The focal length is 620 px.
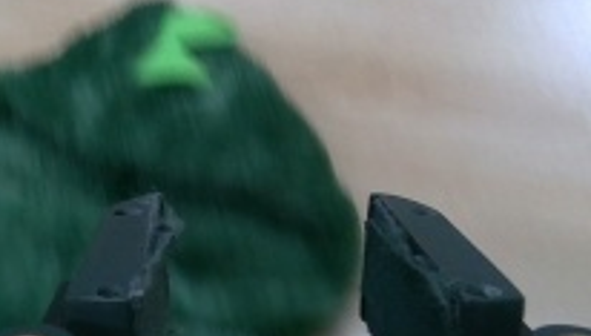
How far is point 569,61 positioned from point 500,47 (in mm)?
19

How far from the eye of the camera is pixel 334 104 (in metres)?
0.193

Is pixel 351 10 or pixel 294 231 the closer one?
pixel 294 231

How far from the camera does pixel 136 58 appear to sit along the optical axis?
193 millimetres

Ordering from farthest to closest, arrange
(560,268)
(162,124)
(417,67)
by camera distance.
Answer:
(417,67) > (162,124) > (560,268)

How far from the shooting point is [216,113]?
7.06 inches

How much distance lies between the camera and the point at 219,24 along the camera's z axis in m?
0.211

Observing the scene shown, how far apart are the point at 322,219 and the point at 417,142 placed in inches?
1.53

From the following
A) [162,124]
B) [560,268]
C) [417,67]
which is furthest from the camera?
[417,67]

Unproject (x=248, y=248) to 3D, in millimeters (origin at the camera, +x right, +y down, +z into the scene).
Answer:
(-12, 21, 159)

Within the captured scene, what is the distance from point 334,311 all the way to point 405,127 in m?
0.062

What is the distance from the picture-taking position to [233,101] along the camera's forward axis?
0.183 metres

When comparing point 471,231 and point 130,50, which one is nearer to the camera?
point 471,231

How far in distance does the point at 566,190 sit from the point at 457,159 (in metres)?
0.028

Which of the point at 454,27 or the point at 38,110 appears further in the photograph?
the point at 454,27

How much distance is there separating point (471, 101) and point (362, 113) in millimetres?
31

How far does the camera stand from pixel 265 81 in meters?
0.191

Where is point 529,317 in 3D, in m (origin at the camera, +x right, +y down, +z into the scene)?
(0.054, 0.035, 0.151)

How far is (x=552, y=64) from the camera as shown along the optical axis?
0.193 meters

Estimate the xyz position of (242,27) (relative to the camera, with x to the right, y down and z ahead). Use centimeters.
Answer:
(-1.9, -4.8, 21.8)

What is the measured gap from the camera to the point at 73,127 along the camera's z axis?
18.0 centimetres

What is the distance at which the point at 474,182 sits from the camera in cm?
17.3
